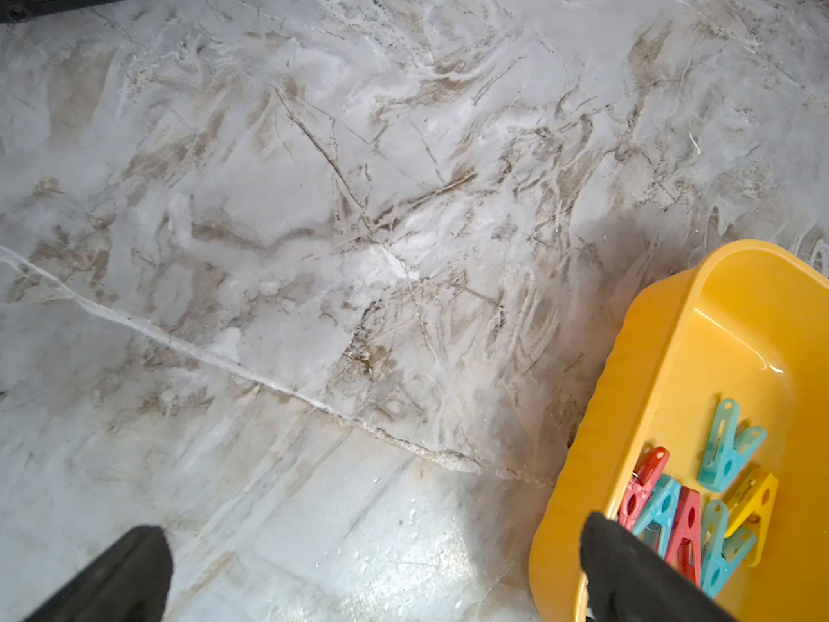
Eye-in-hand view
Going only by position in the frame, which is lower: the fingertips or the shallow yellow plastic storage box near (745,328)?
the fingertips
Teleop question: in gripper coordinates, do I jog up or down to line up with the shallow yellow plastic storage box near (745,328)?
down
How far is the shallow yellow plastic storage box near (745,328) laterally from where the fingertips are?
0.254 m right
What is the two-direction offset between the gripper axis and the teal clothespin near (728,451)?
0.225 m right, 0.121 m down
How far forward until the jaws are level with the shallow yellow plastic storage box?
~0.195 m
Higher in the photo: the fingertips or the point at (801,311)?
the point at (801,311)
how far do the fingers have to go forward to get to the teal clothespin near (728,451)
~0.143 m
